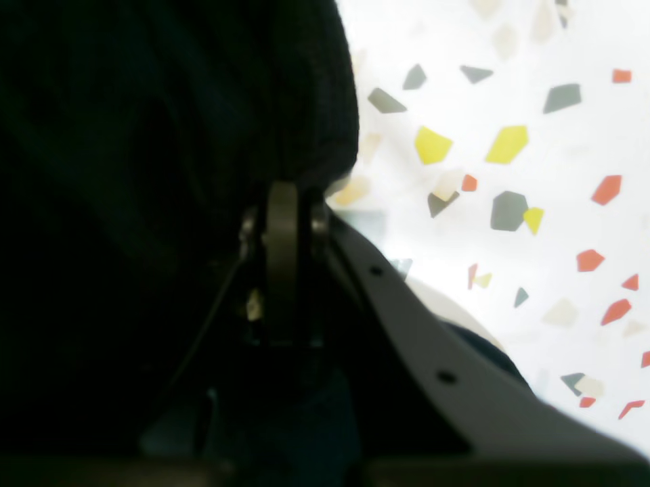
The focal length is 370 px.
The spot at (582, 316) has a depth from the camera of 14.6 centimetres.
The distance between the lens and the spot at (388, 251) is 13.5 centimetres.
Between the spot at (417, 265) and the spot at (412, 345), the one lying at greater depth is the spot at (417, 265).
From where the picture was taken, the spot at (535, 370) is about 15.0 centimetres away.
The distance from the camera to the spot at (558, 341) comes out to 14.8 centimetres.
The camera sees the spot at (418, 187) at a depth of 13.0 centimetres.
